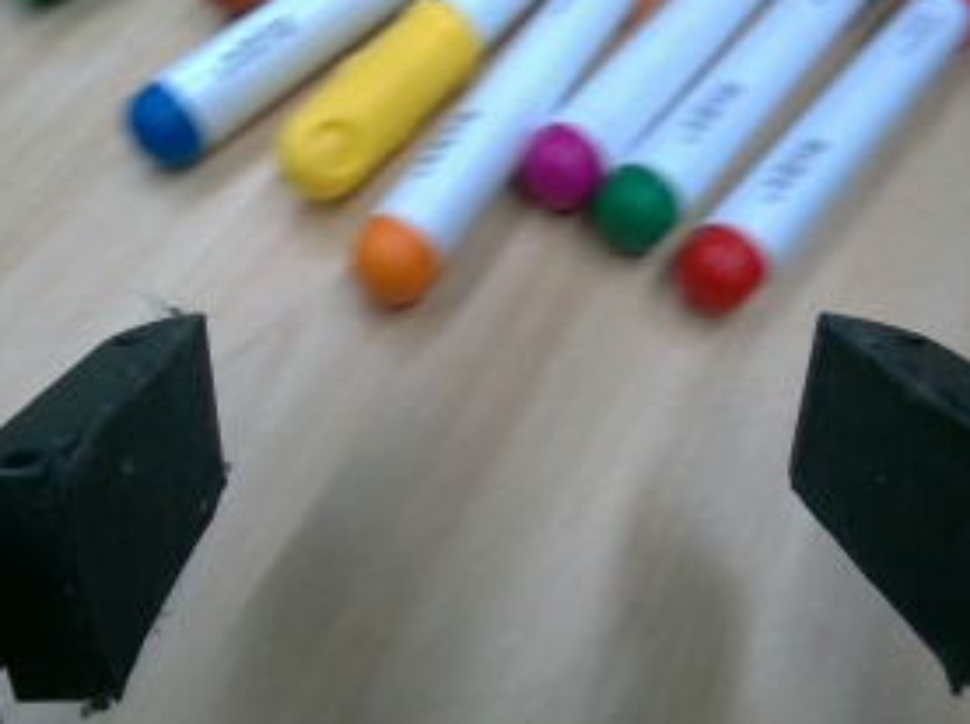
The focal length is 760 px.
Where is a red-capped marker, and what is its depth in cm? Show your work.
Location: (768, 215)
Edge pixels: (822, 96), (877, 145)
Apparent size = √((877 − 822)² + (145 − 96)²) = 74 px
Actual size ≈ 1.3 cm
Depth = focal length × actual size ÷ apparent size = 760 × 1.3 ÷ 74 = 13.4 cm
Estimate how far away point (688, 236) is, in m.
0.14
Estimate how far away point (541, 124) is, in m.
0.14
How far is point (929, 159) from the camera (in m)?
0.15
